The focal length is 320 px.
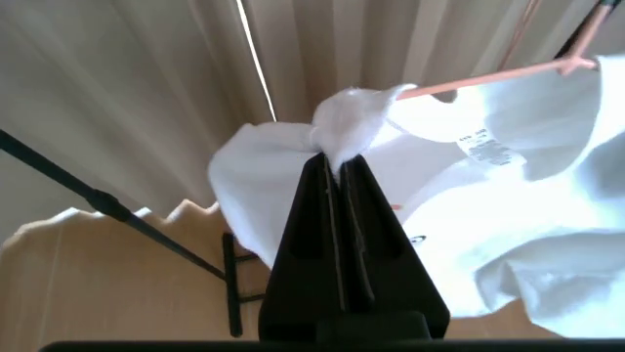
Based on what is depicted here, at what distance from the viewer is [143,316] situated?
1.139m

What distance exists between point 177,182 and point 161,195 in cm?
11.0

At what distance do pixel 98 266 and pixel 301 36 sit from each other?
119.0 cm

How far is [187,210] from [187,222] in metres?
0.057

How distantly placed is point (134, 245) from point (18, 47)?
0.887 meters

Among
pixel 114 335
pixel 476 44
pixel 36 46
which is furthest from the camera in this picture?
pixel 114 335

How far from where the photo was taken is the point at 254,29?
2.184ft

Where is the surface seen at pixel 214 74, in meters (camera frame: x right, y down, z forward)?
(-0.228, -0.244, 0.759)

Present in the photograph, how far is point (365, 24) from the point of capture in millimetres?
704

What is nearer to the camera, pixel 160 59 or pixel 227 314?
pixel 160 59

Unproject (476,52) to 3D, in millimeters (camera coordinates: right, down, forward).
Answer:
(440, -328, 831)

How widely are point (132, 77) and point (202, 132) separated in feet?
0.839

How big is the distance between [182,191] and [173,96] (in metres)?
0.500

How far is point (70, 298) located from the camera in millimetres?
1187

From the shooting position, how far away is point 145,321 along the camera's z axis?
112.9 cm

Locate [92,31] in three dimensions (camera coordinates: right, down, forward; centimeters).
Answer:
(-41.2, -27.5, 59.6)

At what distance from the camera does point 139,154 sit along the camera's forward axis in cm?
94.9

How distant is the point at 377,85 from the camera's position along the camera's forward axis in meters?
0.893

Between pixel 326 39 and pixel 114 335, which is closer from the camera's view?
pixel 326 39

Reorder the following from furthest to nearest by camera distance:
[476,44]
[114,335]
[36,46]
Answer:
[114,335] → [476,44] → [36,46]

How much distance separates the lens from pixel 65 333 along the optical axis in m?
1.123

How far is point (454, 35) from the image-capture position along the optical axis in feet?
2.530

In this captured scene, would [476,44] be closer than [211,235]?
Yes
